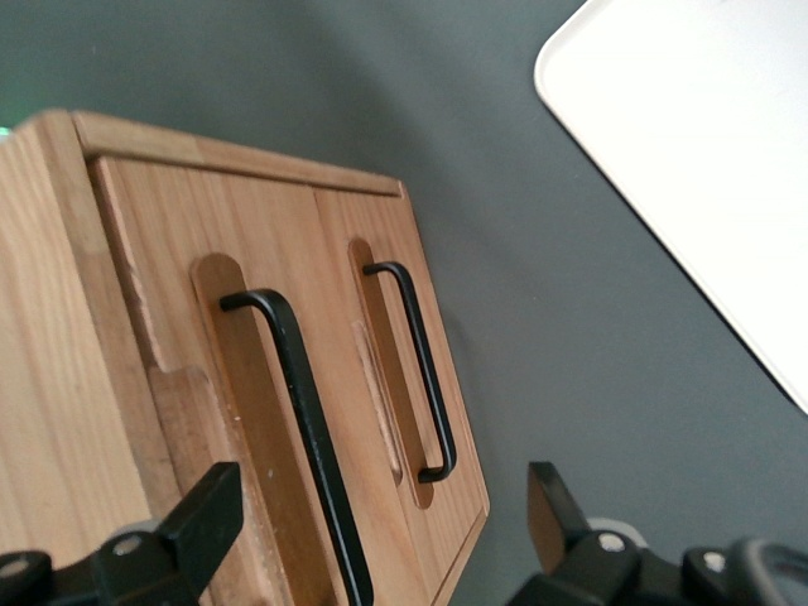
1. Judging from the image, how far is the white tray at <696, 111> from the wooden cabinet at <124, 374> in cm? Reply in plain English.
It comes to 41.3 centimetres.
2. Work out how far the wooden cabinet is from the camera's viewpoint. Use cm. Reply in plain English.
It's about 17.8 centimetres away.
